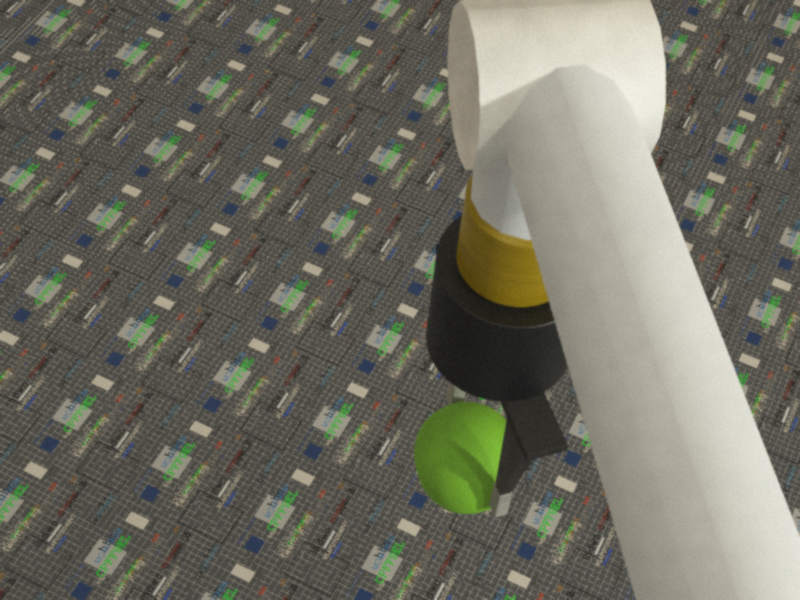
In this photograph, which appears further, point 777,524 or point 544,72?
point 544,72

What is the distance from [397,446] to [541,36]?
4.484ft

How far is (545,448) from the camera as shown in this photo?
0.678 metres

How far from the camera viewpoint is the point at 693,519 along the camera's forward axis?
0.404m

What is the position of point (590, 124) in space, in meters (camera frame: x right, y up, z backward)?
(0.069, 0.063, -0.512)

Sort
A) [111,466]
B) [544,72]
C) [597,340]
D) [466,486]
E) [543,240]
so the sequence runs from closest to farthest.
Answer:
1. [597,340]
2. [543,240]
3. [544,72]
4. [466,486]
5. [111,466]

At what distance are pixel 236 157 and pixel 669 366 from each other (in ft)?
5.806

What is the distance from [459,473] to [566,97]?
1.010ft

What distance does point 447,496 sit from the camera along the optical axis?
0.785 metres

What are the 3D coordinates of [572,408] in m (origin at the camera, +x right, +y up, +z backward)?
(0.234, -0.147, -1.919)

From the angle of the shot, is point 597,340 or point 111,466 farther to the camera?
point 111,466

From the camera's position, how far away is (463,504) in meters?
0.786

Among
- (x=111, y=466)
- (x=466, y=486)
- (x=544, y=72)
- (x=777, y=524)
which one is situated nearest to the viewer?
(x=777, y=524)

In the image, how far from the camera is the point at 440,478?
2.564 feet

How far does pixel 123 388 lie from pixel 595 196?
148.5 centimetres

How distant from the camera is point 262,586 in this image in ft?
5.701

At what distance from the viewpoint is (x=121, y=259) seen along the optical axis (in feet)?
6.659

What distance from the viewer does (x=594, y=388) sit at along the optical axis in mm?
450

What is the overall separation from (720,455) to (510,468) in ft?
1.040

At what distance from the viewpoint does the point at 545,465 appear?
1863 mm

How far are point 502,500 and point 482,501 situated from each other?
0.064 feet

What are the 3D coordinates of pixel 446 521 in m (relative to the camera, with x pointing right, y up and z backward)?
(0.059, -0.282, -1.805)
